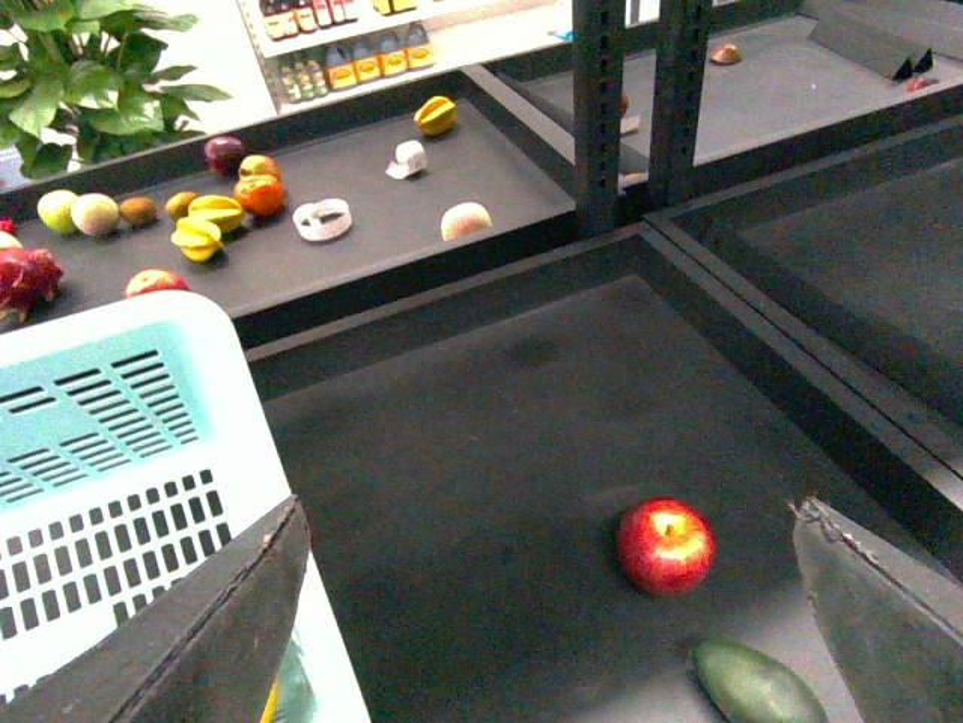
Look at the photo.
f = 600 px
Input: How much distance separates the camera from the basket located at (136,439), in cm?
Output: The depth is 40.2 centimetres.
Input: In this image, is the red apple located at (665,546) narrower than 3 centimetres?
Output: no
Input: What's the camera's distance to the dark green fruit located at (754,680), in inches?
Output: 17.0 inches, roughly.
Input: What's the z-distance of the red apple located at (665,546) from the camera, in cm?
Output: The red apple located at (665,546) sits about 49.4 centimetres away.
